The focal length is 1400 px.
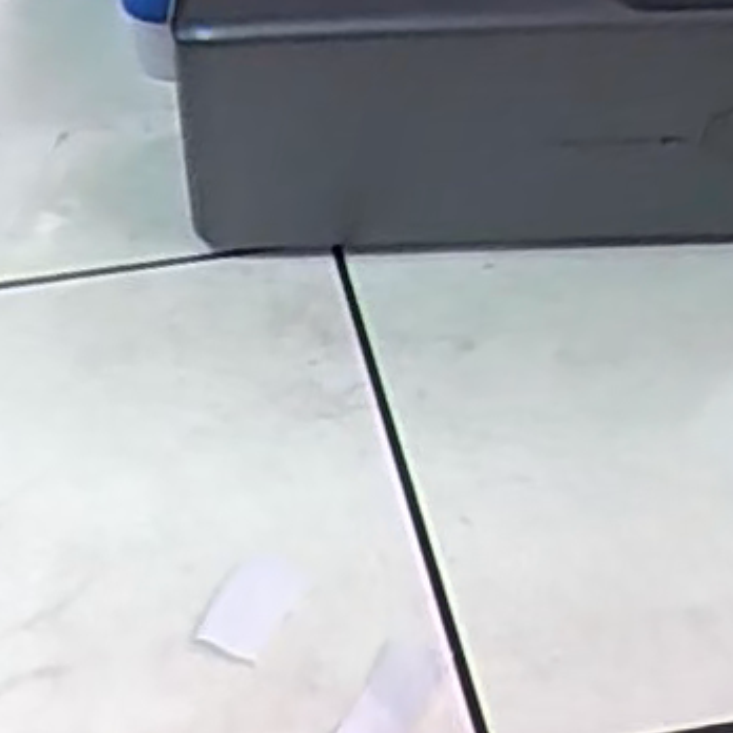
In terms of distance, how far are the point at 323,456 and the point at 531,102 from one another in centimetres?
7.2

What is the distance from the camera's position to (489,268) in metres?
0.271

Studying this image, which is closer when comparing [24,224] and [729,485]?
[729,485]

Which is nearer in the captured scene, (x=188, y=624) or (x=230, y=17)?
(x=188, y=624)

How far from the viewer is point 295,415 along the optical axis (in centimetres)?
24.3

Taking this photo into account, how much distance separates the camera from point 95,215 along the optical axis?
0.283m

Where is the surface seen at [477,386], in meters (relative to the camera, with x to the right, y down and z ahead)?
(0.019, 0.004, 0.247)

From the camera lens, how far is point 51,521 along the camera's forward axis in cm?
22.6

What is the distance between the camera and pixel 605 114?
0.253 m

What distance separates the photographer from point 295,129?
25.3 centimetres

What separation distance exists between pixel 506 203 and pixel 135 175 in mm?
79

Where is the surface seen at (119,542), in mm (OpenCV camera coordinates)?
(-40, 28, 223)

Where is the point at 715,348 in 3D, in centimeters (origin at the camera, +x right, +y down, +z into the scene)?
(6.2, -0.3, 25.4)

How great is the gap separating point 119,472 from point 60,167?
9.1 centimetres

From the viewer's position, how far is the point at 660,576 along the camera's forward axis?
217mm

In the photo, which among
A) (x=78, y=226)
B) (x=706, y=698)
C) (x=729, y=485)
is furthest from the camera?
(x=78, y=226)

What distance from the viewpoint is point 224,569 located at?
0.218 m

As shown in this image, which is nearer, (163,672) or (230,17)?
(163,672)

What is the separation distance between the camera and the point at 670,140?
0.257 metres

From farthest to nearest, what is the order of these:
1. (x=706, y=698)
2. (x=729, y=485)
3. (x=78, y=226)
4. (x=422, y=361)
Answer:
(x=78, y=226) → (x=422, y=361) → (x=729, y=485) → (x=706, y=698)

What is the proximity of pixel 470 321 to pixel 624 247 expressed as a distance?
3.7cm

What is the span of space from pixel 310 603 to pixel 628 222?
104 millimetres

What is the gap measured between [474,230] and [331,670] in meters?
0.100
